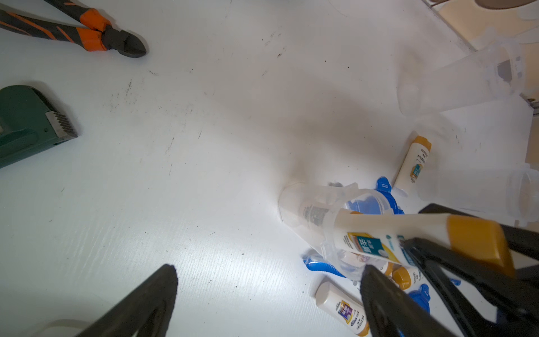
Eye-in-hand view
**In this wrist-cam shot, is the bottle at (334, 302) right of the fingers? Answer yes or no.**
yes

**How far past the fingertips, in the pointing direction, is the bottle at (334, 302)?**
4.6 inches

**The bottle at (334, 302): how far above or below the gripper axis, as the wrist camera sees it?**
9.1 inches down

